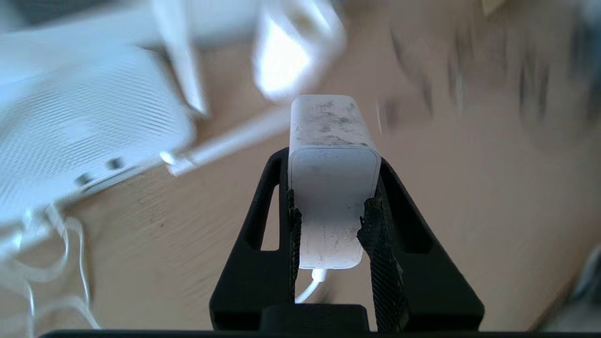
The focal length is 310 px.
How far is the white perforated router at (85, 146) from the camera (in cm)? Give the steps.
Physical span ≈ 13.1 cm
Endpoints: (57, 69), (101, 189)
Span in the image = √((101 - 57)² + (189 - 69)²) = 128 px
Depth = focal length × physical span / span in the image = 310 × 13.1 / 128 = 31.7 cm
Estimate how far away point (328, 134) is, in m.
0.104
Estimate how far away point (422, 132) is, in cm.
48.4
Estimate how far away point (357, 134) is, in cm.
10.4
